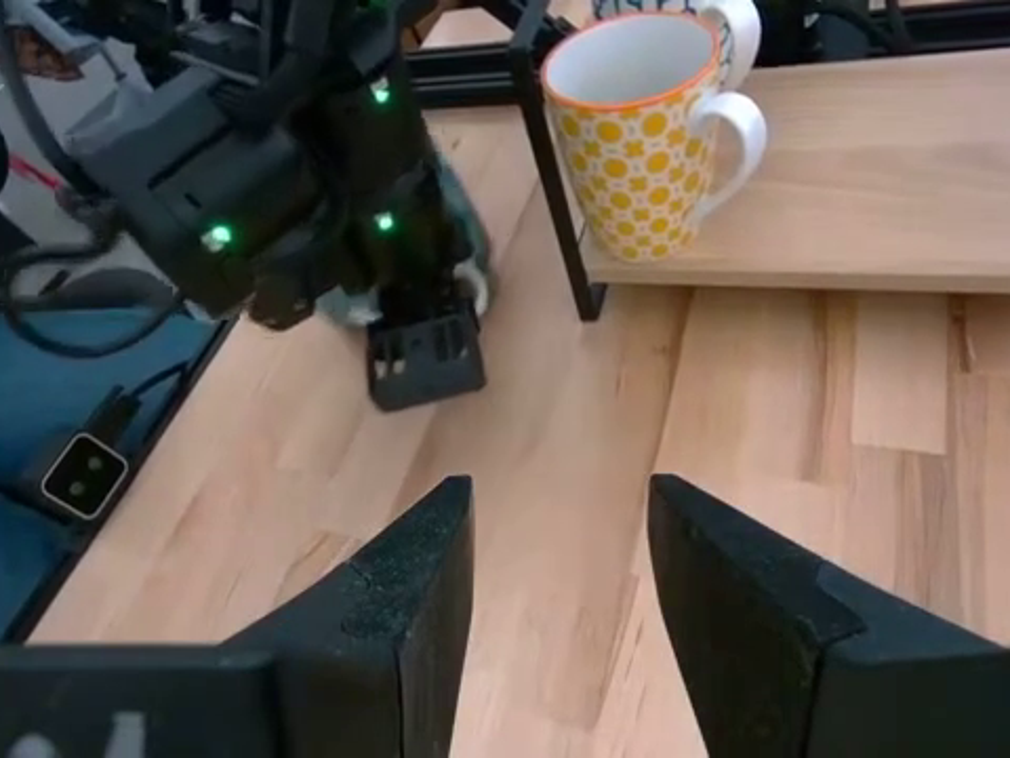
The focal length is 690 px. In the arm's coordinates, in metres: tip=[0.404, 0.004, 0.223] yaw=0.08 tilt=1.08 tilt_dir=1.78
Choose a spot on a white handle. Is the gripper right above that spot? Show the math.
White handle: pixel (731, 106)
Going straight down, the gripper lands: below the picture
Error right in the picture ≈ 0.074 m
Error up in the picture ≈ 0.234 m
Picture right, in the arm's axes = (cos(yaw), sin(yaw)) = (cos(0.08), sin(0.08)) = (0.997, 0.080)
Picture up, in the arm's axes = (-sin(yaw), cos(yaw)) = (-0.080, 0.997)
Move = error right × picture right + error up × picture up = 0.074 × (0.997, 0.080) + 0.234 × (-0.080, 0.997) = (0.055, 0.239) m
Target = tip + move = (0.404, 0.004) + (0.055, 0.239) = (0.459, 0.243) m
Length of the move = √(0.055² + 0.239²) = 0.245 m
Lined up (within 0.02 m)? 0.245 ≥ 0.02, so no
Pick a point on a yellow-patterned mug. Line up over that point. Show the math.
Yellow-patterned mug: pixel (638, 104)
Going straight down, the gripper lands: below the picture
Error right in the picture ≈ 0.035 m
Error up in the picture ≈ 0.231 m
Picture right, in the arm's axes = (cos(yaw), sin(yaw)) = (cos(0.08), sin(0.08)) = (0.997, 0.080)
Picture up, in the arm's axes = (-sin(yaw), cos(yaw)) = (-0.080, 0.997)
Move = error right × picture right + error up × picture up = 0.035 × (0.997, 0.080) + 0.231 × (-0.080, 0.997) = (0.016, 0.233) m
Target = tip + move = (0.404, 0.004) + (0.016, 0.233) = (0.420, 0.237) m
Length of the move = √(0.016² + 0.233²) = 0.234 m
Lined up to begin with (within 0.02 m)? 0.234 ≥ 0.02, so no
